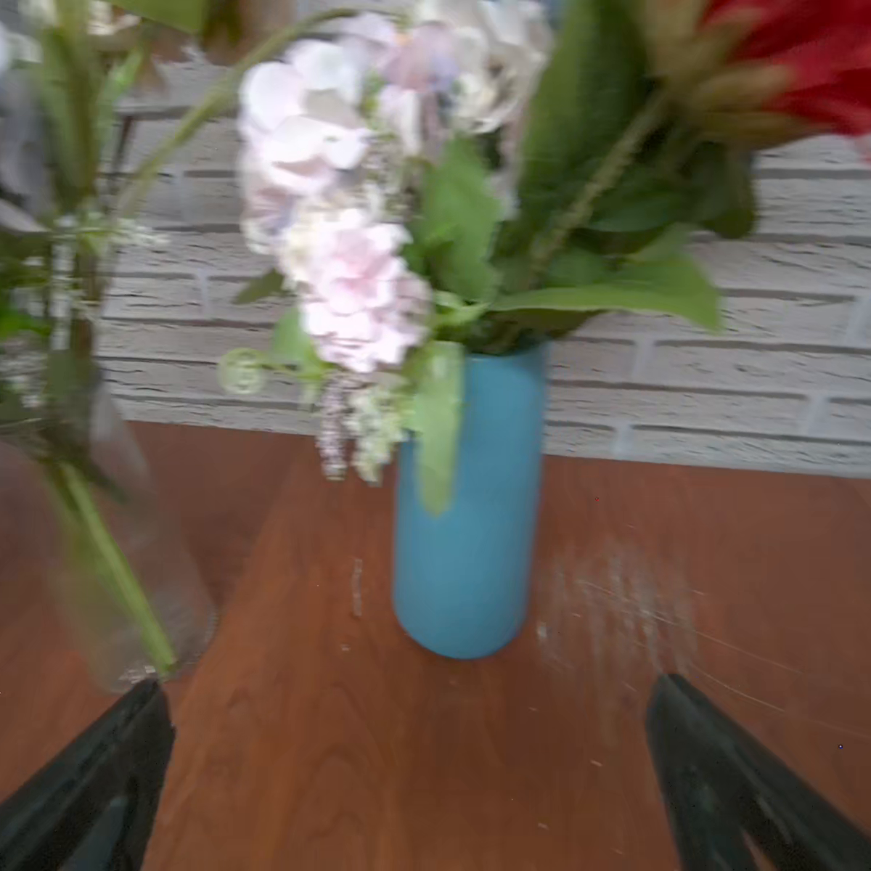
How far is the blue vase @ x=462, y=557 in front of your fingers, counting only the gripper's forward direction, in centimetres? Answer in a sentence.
The axial distance from the jaws to the blue vase @ x=462, y=557 is 16.2 centimetres.
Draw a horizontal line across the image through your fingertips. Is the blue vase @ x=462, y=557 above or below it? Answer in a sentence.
The blue vase @ x=462, y=557 appears above the fingertips in the image.
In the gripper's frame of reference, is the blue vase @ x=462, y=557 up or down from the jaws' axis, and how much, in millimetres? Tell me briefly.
The gripper should go 108 millimetres down.
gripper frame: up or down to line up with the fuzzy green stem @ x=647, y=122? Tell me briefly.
It's up in the gripper's frame.
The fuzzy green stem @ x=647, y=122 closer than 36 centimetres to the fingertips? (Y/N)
Y
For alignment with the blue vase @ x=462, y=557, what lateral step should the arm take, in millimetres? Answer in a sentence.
The off-center distance of the blue vase @ x=462, y=557 from the gripper centerline is 35 millimetres to the right.
